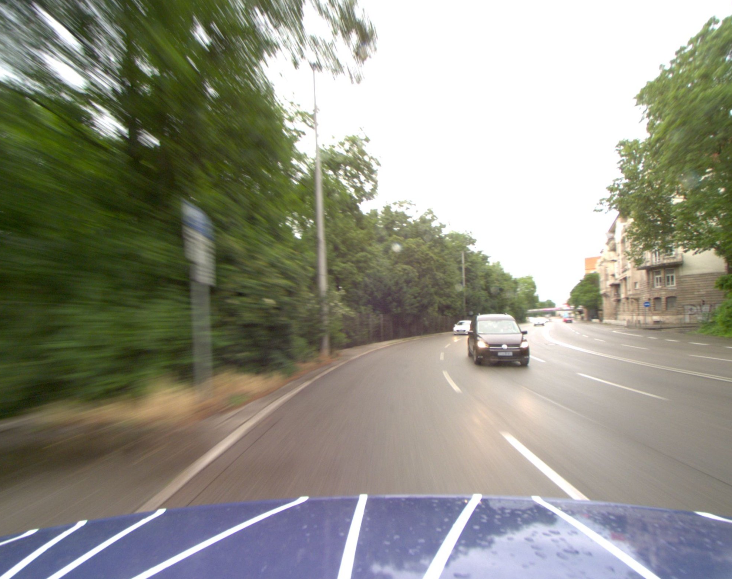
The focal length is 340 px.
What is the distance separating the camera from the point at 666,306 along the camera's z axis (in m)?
43.1

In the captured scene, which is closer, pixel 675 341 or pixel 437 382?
pixel 437 382

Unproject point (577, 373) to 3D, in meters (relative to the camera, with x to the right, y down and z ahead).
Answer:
(6.44, 2.57, 10.08)

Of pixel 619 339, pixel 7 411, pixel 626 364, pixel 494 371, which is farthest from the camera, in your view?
pixel 619 339

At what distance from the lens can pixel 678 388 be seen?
7.88 metres

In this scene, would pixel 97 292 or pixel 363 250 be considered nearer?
pixel 97 292

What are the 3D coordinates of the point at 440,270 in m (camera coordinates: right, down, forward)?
(9.50, -2.36, 43.86)

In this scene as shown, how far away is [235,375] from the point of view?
24.2 feet

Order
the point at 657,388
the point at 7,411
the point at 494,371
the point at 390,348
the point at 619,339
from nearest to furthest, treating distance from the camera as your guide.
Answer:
1. the point at 7,411
2. the point at 657,388
3. the point at 494,371
4. the point at 390,348
5. the point at 619,339

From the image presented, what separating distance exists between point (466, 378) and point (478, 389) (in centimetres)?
163

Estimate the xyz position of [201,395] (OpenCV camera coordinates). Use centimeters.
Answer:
(-291, 186, 575)

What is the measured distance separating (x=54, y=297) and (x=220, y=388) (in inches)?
209

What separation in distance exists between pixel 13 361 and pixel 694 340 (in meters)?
32.3

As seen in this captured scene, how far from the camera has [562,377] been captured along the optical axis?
9411 mm

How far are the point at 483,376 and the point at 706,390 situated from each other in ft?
16.0

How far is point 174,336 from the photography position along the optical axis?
662 cm

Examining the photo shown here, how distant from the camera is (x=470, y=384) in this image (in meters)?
8.65

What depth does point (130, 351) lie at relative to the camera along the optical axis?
588 cm

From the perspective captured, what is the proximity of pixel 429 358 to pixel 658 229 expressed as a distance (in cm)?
3199

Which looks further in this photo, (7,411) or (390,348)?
(390,348)

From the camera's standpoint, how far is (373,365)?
1276cm

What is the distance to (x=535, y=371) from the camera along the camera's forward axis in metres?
10.7

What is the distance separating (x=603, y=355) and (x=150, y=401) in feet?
56.7
